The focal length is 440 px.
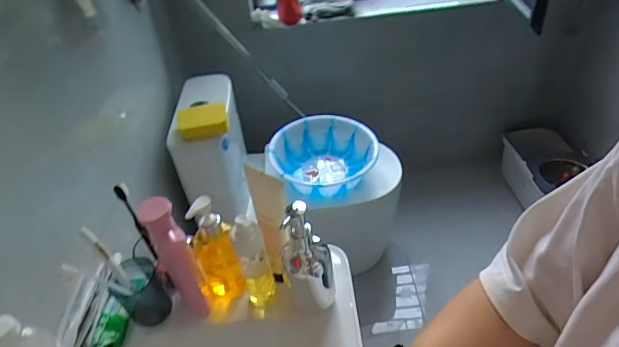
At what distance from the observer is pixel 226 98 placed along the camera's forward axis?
1.392m

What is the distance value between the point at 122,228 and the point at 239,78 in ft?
1.776

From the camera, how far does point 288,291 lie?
2.307ft

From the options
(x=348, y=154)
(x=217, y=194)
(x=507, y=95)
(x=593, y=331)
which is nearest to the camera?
(x=593, y=331)

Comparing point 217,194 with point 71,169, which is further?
point 217,194

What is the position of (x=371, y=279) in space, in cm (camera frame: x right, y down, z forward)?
(23.8, 40.6, 166.7)

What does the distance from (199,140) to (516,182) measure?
3.866ft

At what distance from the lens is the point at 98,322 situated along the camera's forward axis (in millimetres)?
673

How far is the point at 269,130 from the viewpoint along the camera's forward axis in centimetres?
154.6

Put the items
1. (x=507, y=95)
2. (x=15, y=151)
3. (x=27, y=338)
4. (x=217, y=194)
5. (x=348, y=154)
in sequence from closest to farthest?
1. (x=27, y=338)
2. (x=15, y=151)
3. (x=217, y=194)
4. (x=348, y=154)
5. (x=507, y=95)

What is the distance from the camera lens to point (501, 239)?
1713 millimetres

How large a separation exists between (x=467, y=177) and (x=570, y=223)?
72.39 inches

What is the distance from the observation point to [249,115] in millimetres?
1471

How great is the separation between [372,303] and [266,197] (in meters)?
1.246

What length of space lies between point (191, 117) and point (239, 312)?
59.9 cm

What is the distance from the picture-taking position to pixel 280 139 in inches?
53.06

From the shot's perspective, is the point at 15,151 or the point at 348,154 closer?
the point at 15,151

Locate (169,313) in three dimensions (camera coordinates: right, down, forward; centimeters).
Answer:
(-22.3, 22.5, 70.7)

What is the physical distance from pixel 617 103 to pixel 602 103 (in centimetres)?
5.9

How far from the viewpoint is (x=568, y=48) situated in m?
1.455

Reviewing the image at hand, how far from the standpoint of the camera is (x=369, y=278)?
1.655 m

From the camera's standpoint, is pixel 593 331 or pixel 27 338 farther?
pixel 27 338

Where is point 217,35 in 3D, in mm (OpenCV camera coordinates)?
(-256, -387, 1228)
